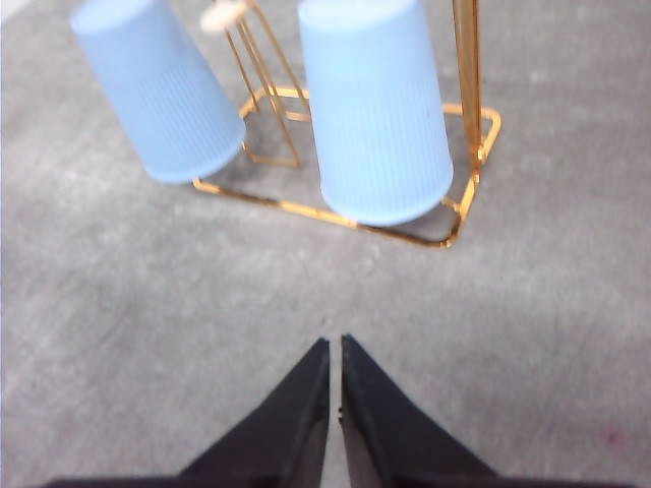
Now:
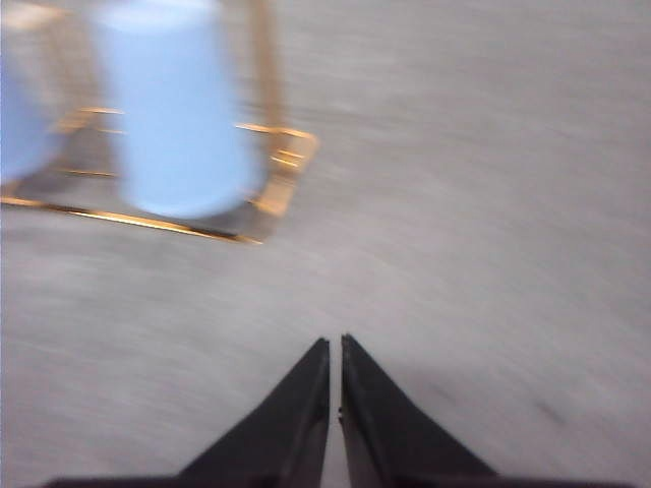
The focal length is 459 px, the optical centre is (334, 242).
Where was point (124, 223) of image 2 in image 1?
[314, 219]
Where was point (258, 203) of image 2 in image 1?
[448, 201]
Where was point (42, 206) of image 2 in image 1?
[237, 196]
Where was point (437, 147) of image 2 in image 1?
out of view
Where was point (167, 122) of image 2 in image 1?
[375, 131]
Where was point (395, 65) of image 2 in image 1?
[609, 23]
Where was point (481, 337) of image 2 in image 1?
out of view
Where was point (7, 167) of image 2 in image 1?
[210, 163]
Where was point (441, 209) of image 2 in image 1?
out of view
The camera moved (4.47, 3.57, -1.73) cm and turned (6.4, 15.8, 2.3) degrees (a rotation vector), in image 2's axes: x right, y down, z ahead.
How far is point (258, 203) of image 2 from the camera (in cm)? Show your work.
Match in image 1: (448, 201)
Lens distortion: small
With the camera's turn undone = (448, 201) rotated by (-6.4, -15.8, -2.3) degrees = (318, 251)
Disparity in x = 318 - 258 = 60 px
Pixels from centre = 318 - 334 = -16 px
Depth = (focal length * move right - pixels from centre * move ahead) / disparity = (459 * 4.47 - (-16) * (-1.73)) / 60 = (2051.73 - 27.68) / 60 = 2024.05 / 60 = 33.7 cm
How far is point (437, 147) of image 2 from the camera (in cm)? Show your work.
Match in image 1: out of view, so can't triangulate
Estimated depth ≈ 37.4 cm
